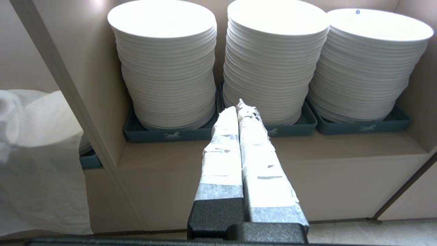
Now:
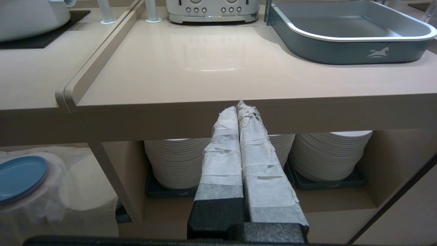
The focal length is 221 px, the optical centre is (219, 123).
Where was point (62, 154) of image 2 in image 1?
[21, 93]
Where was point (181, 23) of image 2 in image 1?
out of view
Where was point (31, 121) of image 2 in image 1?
out of view
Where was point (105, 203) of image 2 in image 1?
[66, 138]
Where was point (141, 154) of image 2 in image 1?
[118, 80]
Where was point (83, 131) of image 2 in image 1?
out of view
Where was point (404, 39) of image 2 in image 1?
out of view
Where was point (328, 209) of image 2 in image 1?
[363, 155]
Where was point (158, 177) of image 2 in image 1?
[140, 113]
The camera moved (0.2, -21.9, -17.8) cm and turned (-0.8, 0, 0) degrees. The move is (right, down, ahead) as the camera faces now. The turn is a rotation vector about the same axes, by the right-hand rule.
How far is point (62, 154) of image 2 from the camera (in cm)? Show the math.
In image 1: (21, 93)
Lens distortion: small
Corrected for the turn = (21, 93) rotated by (0.8, 0, 0) degrees = (21, 90)
Parallax in y = 90 - 154 = -64 px
Pixels from centre = 90 - 123 = -33 px
Depth = (focal length * move down - pixels from centre * move ahead) / parallax = (221 * (-21.9) - (-33) * (-17.8)) / (-64) = (-4839.9 - 587.4) / (-64) = -5427.3 / (-64) = 84.8 cm
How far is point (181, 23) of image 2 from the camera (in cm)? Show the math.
In image 1: out of view, so can't triangulate
Depth by eye: about 71.5 cm
